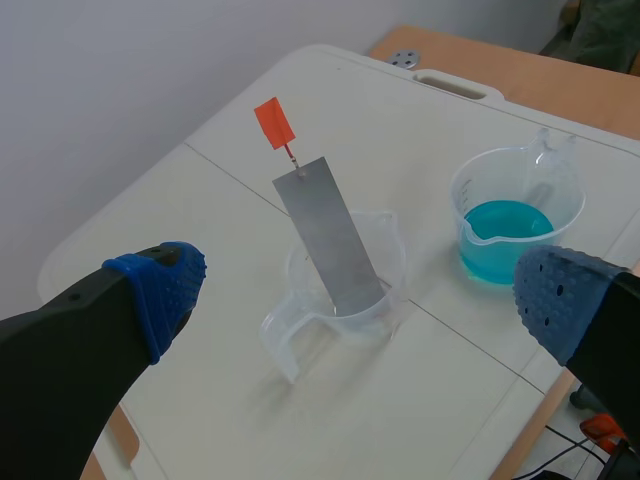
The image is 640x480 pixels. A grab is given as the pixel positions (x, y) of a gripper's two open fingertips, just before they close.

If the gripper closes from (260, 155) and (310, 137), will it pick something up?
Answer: Yes

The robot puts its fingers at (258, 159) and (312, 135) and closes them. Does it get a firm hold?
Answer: Yes

